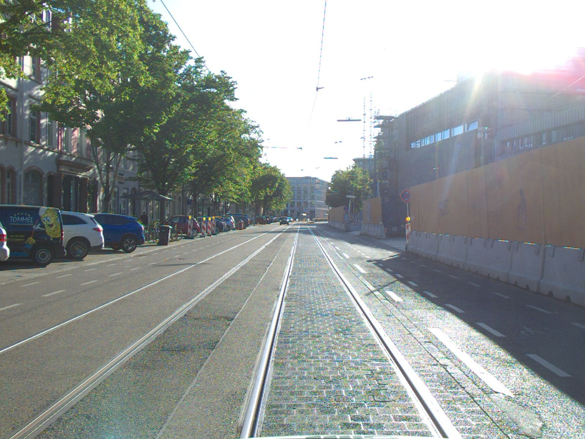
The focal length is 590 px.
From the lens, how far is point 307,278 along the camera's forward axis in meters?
15.1

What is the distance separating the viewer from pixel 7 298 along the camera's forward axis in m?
11.2

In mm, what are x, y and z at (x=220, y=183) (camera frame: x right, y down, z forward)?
(-6275, -2953, 51897)

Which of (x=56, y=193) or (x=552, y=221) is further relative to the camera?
(x=56, y=193)

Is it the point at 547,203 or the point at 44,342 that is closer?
the point at 44,342

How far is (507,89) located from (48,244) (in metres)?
63.1

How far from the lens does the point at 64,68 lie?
18100 mm

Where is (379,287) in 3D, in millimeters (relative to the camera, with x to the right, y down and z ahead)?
(1959, 1462, 13240)

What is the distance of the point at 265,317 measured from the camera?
9.11 metres

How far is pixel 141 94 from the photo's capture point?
2832 cm

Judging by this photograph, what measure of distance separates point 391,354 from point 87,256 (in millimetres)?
18732

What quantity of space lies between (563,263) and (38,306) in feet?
32.6

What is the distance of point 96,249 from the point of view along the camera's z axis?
22513 millimetres

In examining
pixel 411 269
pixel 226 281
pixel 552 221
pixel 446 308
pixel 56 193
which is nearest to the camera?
pixel 446 308

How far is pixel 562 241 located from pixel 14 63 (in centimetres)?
1515

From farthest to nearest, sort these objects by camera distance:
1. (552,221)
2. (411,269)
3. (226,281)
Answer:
(411,269) → (226,281) → (552,221)

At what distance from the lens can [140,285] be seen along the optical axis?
1308 cm

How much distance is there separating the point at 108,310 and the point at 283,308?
2857mm

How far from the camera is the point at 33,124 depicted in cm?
3201

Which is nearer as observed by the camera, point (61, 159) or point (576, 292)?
point (576, 292)

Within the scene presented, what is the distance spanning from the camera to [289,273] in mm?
16716

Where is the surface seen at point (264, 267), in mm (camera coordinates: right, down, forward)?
(-850, 1398, 17962)

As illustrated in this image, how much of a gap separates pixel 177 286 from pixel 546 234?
802 centimetres
